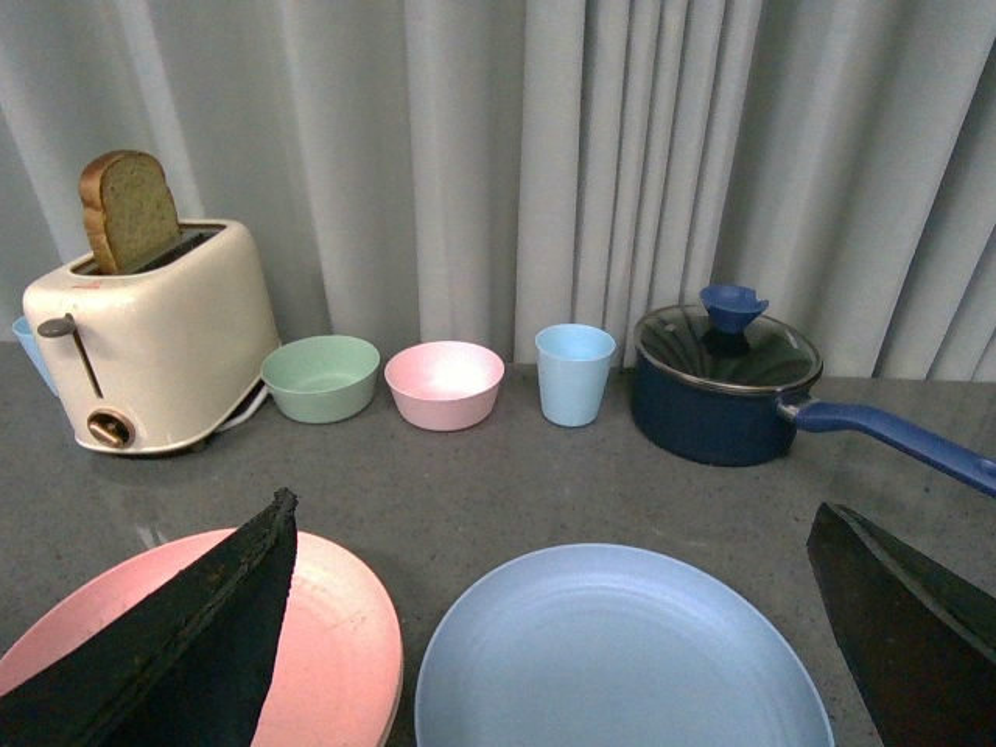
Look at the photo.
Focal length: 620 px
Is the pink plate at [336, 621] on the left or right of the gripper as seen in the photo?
left
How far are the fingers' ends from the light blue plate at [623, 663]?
0.328 meters
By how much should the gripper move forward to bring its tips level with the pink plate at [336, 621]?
0.191 meters
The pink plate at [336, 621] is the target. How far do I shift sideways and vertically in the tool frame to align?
left 0.113 meters and down 0.265 meters
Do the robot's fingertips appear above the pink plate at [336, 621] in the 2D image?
yes
